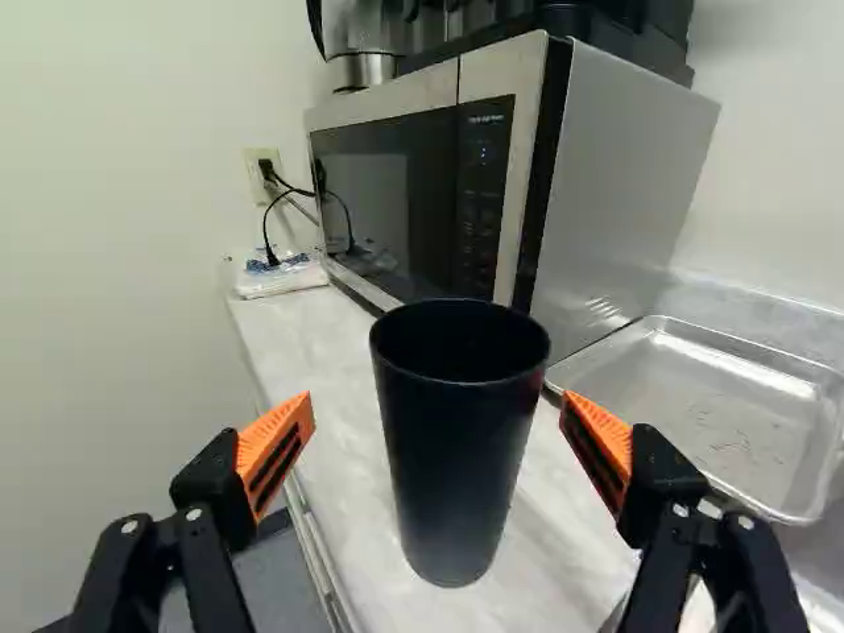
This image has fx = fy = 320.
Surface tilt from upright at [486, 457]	3°
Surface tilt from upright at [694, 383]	87°
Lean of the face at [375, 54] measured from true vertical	6°
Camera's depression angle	26°
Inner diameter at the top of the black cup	8.5 centimeters
